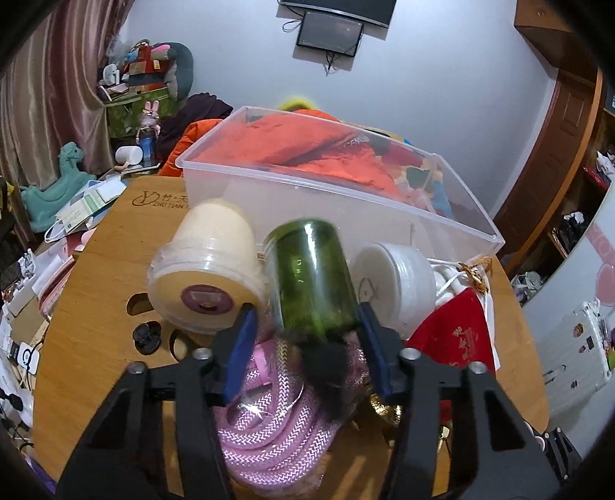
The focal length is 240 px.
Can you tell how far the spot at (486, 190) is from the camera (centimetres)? It's 184.9 cm away.
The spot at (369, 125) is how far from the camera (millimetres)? Around 1586 mm.
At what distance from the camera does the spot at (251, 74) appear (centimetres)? The depth is 131.6 cm.
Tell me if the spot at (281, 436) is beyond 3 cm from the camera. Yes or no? yes
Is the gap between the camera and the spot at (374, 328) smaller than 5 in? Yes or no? yes
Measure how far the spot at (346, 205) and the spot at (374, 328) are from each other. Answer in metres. It's about 0.080 m.
